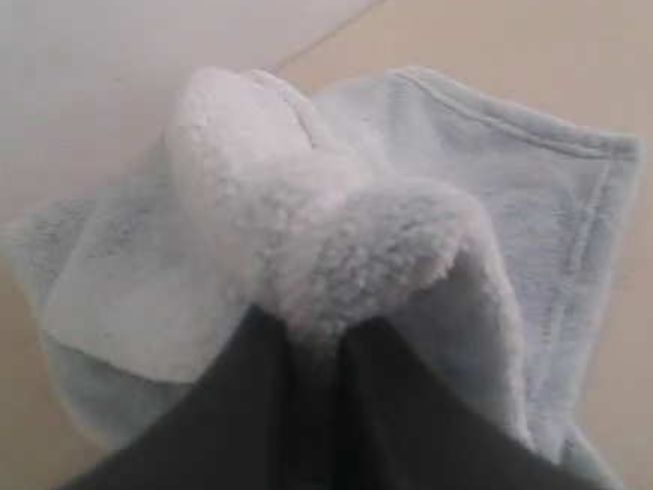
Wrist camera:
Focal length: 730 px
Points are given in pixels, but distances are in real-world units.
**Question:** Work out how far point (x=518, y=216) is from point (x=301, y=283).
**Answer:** Around 0.311 m

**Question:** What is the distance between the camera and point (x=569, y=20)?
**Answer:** Around 0.469 m

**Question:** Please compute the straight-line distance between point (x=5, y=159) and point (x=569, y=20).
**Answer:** Around 0.349 m

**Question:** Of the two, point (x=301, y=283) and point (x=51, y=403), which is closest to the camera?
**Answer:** Point (x=301, y=283)

